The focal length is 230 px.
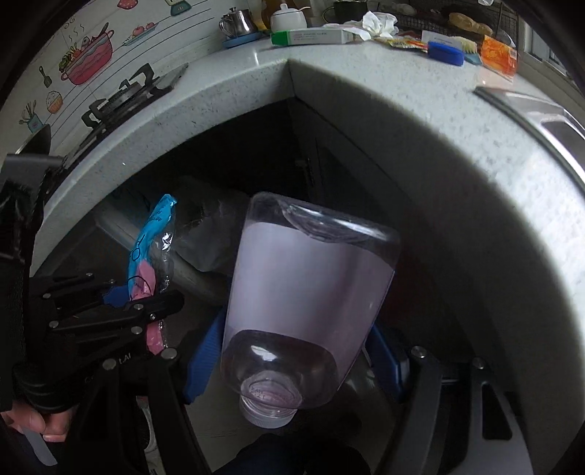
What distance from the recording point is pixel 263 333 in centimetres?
9.2

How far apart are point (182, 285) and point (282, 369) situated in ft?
1.558

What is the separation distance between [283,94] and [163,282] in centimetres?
22.2

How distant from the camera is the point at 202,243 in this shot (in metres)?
0.454

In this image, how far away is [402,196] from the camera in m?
0.129

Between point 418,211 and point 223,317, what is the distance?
123 millimetres

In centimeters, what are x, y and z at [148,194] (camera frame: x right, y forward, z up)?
(-34.3, 43.2, 12.6)

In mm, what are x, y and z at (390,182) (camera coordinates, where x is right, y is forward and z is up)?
(64, 133, 44)

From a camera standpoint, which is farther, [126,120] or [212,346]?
[126,120]

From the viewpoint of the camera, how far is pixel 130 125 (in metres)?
0.185

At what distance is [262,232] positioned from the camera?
3.40 inches

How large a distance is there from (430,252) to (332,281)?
0.272ft

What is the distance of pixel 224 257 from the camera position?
518 mm

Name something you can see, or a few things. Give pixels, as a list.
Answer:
- green-white box (314,37)
- stove (124,95)
- clear plastic bottle (307,292)
- sink (555,121)
- kettle (238,22)

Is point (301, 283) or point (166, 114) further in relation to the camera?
point (166, 114)

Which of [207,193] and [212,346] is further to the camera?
[207,193]

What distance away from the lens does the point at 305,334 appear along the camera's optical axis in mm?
90

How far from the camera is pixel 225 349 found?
0.097 meters
